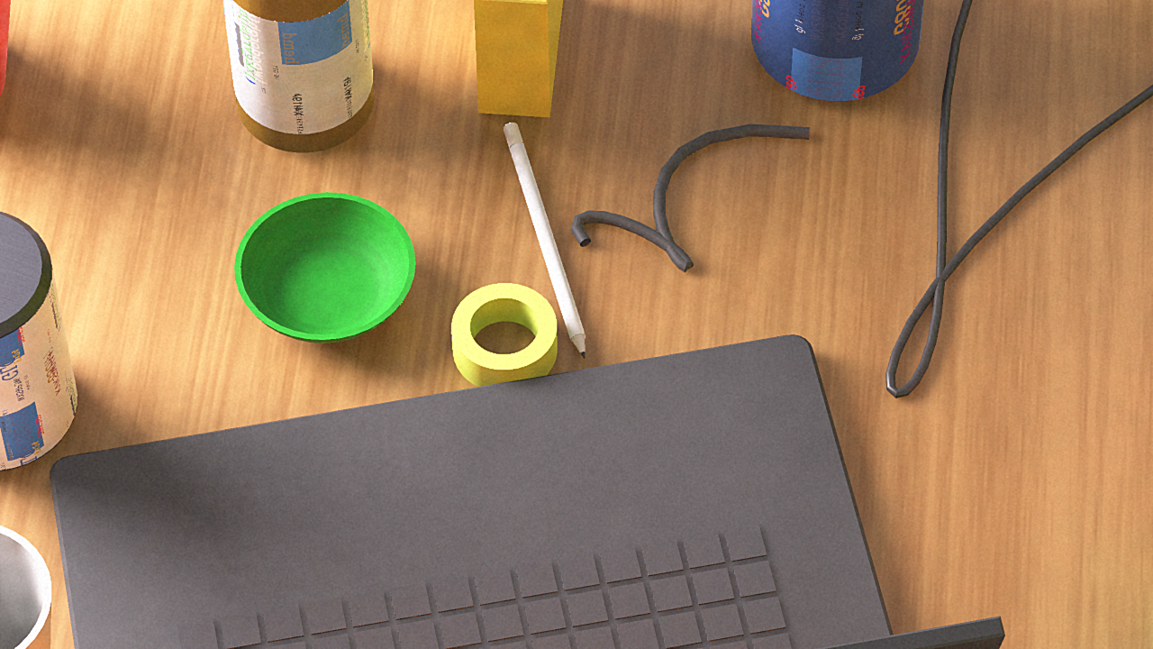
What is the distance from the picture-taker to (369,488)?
5.909ft

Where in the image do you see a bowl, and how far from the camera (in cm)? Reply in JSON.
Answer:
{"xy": [324, 267], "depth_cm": 188.1}

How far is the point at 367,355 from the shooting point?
185.7cm

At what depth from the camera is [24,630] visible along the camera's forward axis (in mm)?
1739

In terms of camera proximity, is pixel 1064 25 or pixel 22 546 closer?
pixel 22 546

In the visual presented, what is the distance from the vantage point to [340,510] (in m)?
1.794

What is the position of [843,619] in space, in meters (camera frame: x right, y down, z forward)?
(0.118, 0.130, 1.760)

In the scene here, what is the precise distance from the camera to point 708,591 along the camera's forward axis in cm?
176.8

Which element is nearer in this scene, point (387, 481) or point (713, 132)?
point (387, 481)

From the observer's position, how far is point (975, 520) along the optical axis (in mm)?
1803

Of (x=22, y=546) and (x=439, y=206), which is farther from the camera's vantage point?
(x=439, y=206)

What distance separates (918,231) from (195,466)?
1.191 ft

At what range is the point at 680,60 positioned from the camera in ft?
6.415

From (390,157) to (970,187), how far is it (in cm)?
27.9

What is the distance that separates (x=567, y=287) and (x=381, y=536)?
0.163 m

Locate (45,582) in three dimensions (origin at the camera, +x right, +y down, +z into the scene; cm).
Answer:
(-22.4, 10.9, 168.0)

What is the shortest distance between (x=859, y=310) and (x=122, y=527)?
36.0cm

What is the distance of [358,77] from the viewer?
1902 millimetres
